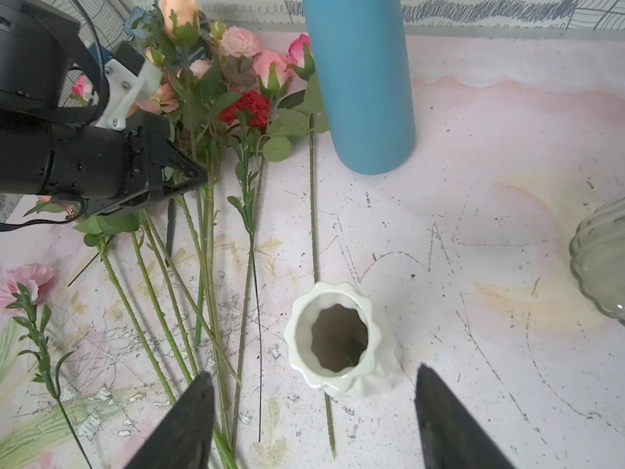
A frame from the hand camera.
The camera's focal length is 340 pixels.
Right now, the small white vase seen at 371,377 is 102 millimeters from the gripper tips.
From the hand's current position, the matte blue cylindrical vase seen at 353,19 is to the right.
Right now, the red carnation seen at 252,102 is 399 millimeters from the gripper tips.
